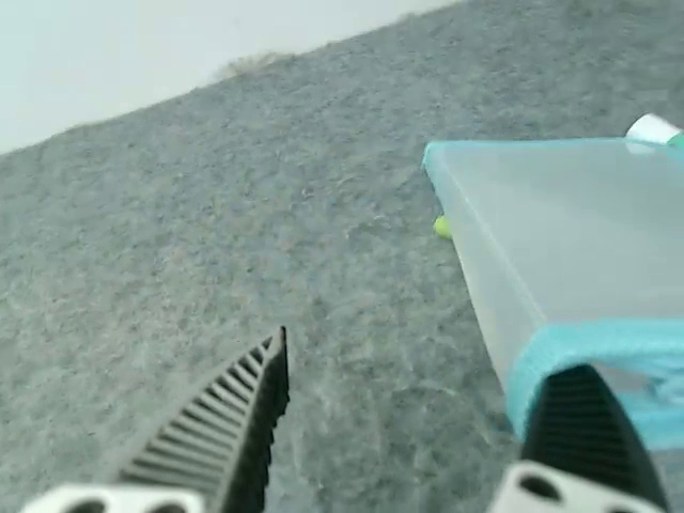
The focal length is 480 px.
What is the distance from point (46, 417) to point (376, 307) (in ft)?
0.572

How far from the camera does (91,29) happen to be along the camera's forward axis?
37.6 cm

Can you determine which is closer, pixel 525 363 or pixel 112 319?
pixel 525 363

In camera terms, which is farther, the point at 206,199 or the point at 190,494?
the point at 206,199

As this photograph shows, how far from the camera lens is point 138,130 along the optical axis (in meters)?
0.401

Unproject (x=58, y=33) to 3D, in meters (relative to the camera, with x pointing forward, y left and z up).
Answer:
(0.371, 0.217, 0.173)

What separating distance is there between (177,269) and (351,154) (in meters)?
0.138

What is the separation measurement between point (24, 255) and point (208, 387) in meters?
0.294

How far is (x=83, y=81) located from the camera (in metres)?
0.399

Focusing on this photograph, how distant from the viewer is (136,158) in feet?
1.230

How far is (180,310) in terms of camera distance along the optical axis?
270 mm

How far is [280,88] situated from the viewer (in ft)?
1.329

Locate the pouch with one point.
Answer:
(577, 235)

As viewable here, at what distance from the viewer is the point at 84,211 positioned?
344mm

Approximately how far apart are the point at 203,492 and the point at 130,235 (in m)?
0.274

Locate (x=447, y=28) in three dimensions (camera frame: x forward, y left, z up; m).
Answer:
(0.418, -0.092, 0.198)

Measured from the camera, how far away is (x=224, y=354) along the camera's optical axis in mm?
246

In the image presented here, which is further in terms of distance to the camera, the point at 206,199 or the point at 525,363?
the point at 206,199
